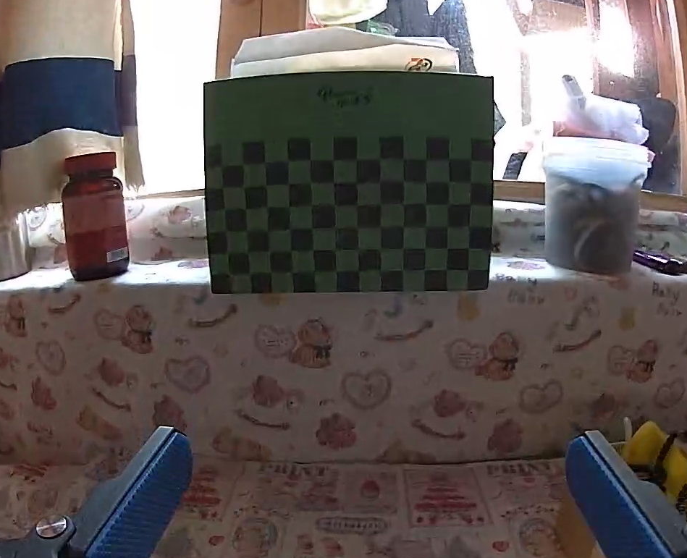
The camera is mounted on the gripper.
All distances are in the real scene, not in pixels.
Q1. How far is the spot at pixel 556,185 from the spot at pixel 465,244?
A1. Around 0.123 m.

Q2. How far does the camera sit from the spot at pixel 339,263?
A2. The depth is 0.262 m.

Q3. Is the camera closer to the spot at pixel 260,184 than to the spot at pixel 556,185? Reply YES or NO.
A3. YES

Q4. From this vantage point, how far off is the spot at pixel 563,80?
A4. The spot at pixel 563,80 sits about 0.446 m away.

